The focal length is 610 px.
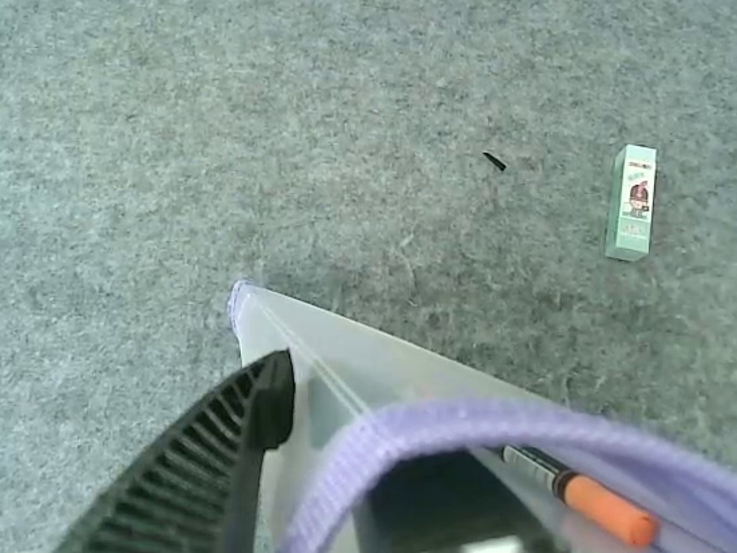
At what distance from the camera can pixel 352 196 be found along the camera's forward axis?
274mm

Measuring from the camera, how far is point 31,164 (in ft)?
0.85

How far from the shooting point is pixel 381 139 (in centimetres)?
27.6

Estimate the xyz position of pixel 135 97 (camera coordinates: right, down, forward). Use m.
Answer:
(-0.103, -0.080, 0.265)

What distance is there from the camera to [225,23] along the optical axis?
26.9 cm

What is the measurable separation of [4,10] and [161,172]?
0.10m

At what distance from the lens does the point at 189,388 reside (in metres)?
0.26

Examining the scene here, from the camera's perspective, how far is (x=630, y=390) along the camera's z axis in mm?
290

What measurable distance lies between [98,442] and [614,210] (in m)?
0.25

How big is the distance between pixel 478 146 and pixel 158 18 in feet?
0.51

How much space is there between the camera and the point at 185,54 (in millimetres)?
267

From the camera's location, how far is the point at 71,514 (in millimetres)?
257

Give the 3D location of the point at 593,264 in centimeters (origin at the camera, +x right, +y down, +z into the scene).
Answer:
(10.3, -0.6, 28.6)

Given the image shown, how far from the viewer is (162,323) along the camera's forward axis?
264 millimetres

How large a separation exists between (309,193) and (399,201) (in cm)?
4.1

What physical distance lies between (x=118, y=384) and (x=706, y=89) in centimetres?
30.2

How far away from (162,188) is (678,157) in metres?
0.24

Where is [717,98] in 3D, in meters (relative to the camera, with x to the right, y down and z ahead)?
(0.164, -0.084, 0.295)
